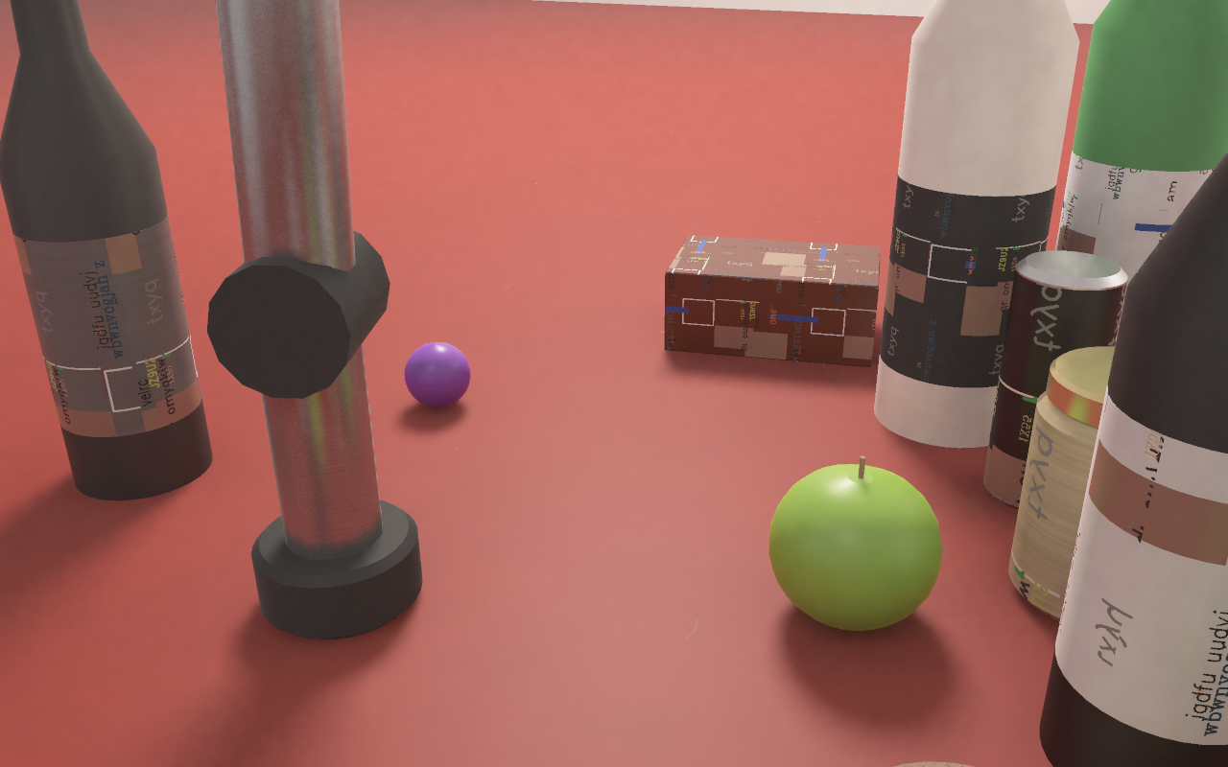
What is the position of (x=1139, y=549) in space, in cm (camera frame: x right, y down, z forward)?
(17.3, 5.5, 35.3)

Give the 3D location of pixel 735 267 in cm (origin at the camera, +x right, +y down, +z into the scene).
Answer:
(8.8, -8.4, 77.5)

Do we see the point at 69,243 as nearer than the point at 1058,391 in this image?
No

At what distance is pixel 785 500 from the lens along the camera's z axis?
0.484 meters

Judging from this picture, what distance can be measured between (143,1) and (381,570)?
374.9cm

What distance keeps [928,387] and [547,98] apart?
4.232 feet

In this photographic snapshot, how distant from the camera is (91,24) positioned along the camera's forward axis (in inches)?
116.38

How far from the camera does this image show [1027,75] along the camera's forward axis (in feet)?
1.830

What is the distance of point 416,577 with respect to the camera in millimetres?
505

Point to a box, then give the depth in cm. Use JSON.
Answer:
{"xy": [773, 300], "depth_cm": 75.6}

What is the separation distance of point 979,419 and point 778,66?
1.608 meters

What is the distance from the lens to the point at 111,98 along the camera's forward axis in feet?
1.778

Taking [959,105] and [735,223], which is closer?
[959,105]

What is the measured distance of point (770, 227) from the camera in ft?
3.553

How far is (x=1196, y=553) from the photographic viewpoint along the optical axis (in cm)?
34.0

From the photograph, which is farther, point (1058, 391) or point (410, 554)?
point (410, 554)

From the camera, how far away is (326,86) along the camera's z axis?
0.406 metres

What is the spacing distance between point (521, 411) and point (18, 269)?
572mm
